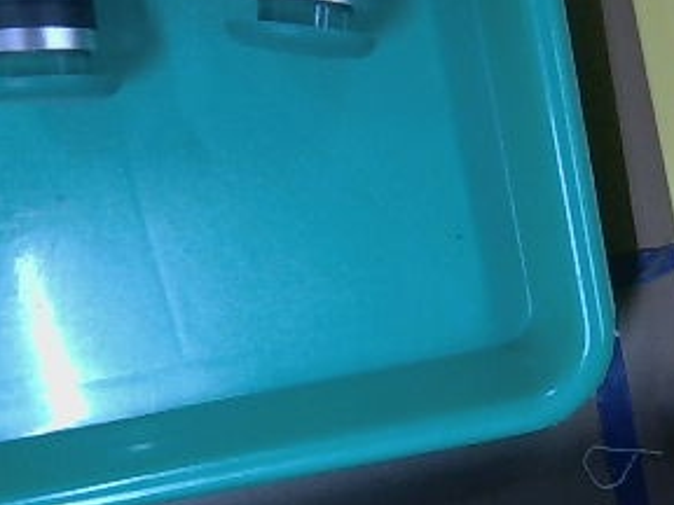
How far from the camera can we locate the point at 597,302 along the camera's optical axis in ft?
0.96

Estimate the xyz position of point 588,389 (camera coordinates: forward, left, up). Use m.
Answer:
(0.297, -0.070, -0.038)

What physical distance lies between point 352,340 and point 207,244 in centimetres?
5.0

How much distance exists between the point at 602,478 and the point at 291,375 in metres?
0.10

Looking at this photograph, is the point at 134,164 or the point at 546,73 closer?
the point at 546,73

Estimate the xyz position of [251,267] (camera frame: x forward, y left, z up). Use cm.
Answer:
(32.4, 2.5, -0.5)

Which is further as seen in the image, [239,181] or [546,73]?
[239,181]

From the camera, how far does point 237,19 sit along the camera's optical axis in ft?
1.02

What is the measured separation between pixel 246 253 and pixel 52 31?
7.9 cm

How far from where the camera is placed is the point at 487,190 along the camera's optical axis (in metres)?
0.31

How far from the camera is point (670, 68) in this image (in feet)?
0.90

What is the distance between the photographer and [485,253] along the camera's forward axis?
0.32 meters

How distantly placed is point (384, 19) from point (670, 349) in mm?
126

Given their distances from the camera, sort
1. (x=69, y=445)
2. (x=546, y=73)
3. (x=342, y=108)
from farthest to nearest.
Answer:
(x=69, y=445) → (x=342, y=108) → (x=546, y=73)

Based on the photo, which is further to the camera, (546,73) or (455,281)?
(455,281)

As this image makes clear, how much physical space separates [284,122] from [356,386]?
0.259 feet

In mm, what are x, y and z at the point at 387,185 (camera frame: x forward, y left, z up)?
(316, -15, 19)

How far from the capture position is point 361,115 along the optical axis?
313mm

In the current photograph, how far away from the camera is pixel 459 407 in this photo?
305mm

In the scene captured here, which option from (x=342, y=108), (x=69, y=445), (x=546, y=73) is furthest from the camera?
(x=69, y=445)

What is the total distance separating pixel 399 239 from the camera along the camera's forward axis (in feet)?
1.04

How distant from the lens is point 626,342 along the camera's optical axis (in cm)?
31.9

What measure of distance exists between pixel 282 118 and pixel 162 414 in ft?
0.32
